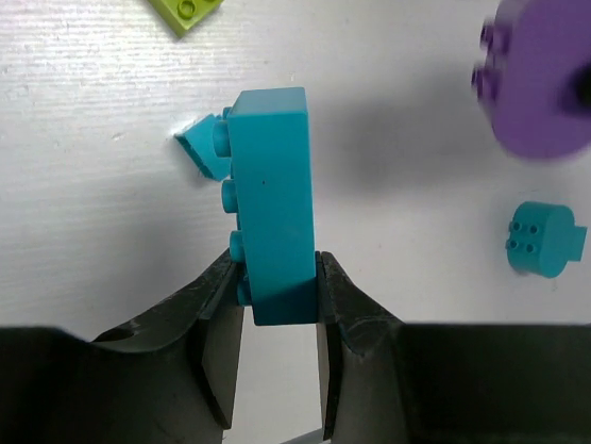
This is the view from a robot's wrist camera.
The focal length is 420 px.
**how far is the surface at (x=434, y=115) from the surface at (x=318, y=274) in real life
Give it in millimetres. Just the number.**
236

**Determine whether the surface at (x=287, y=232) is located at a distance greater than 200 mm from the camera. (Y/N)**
N.

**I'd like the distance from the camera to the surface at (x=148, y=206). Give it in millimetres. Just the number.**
241

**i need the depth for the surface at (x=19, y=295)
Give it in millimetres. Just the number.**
221

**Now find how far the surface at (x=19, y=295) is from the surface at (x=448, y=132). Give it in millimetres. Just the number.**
305

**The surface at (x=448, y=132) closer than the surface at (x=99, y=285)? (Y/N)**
N.

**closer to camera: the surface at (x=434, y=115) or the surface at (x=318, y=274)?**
surface at (x=318, y=274)

